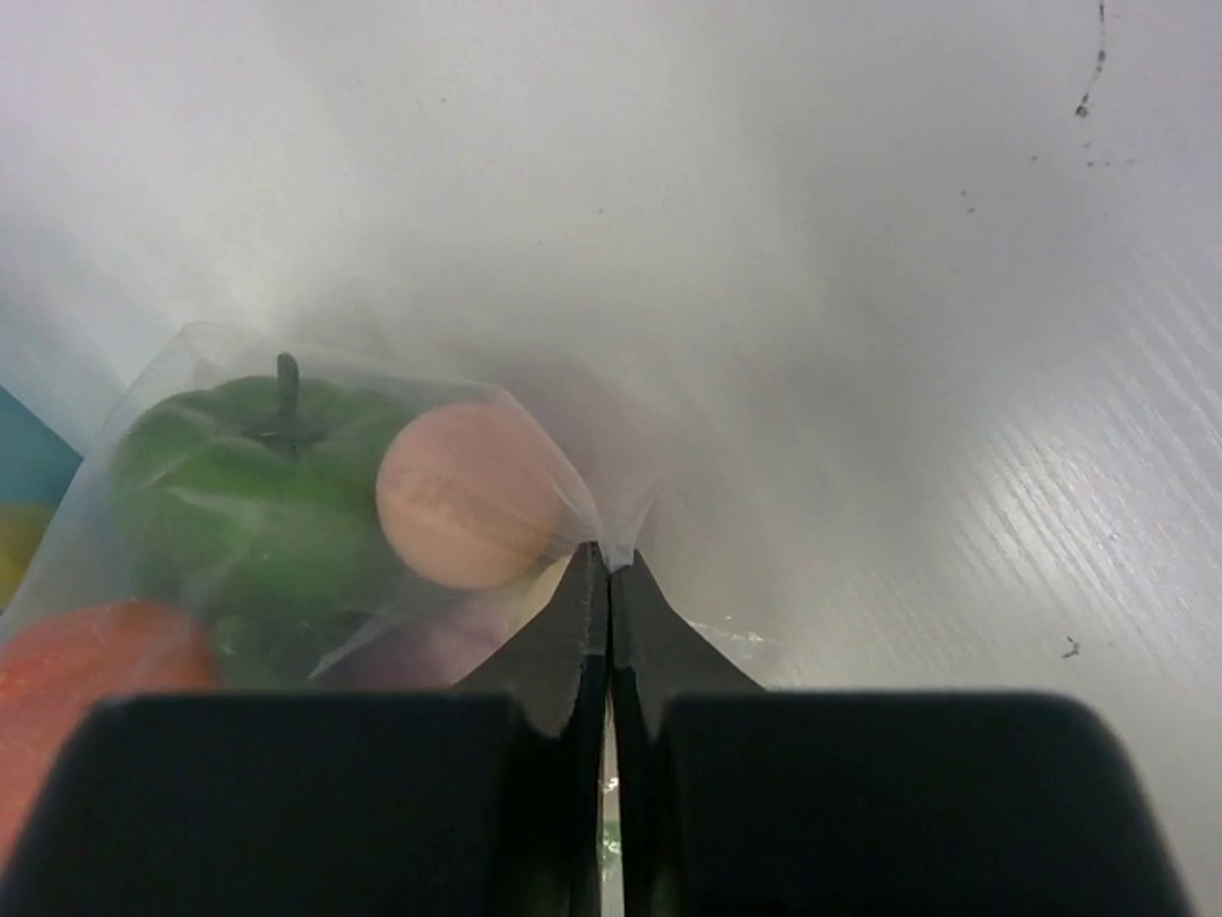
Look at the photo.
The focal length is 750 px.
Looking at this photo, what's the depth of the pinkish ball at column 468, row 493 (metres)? 0.176
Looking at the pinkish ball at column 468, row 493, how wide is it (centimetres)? 4.4
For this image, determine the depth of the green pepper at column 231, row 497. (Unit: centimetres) 18.4
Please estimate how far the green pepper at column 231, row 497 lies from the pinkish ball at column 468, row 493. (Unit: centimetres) 6.1
